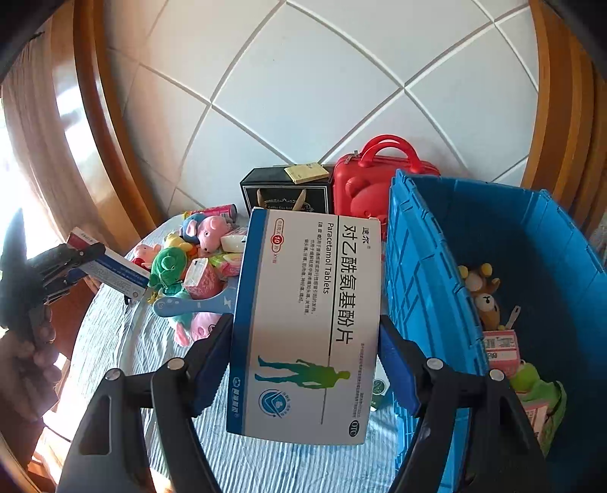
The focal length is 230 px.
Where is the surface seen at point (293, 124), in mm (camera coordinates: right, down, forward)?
(-30, -404, 635)

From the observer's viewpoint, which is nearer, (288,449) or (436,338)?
(436,338)

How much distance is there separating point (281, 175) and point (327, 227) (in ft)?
1.993

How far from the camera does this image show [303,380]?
97mm

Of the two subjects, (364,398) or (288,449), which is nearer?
(364,398)

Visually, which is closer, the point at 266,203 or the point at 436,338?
the point at 436,338

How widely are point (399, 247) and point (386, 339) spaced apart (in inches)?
10.57

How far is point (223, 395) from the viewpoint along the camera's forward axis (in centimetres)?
40.7

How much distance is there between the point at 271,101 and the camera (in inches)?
23.21

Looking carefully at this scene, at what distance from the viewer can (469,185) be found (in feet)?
1.134

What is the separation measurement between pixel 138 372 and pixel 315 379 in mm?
602

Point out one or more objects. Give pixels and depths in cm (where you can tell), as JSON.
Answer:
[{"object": "green frog toy", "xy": [535, 383]}, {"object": "pink packet", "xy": [501, 343]}, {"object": "blue crate", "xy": [425, 288], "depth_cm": 22.4}, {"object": "brown bear toy", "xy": [484, 300], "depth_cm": 37.0}]

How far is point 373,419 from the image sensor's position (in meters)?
0.344

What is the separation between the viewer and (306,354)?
0.101 metres

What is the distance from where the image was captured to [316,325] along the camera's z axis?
0.106 meters

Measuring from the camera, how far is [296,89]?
0.551 m

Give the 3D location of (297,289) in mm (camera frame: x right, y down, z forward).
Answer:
(-2, 15, 111)

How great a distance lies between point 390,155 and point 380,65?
26.8cm
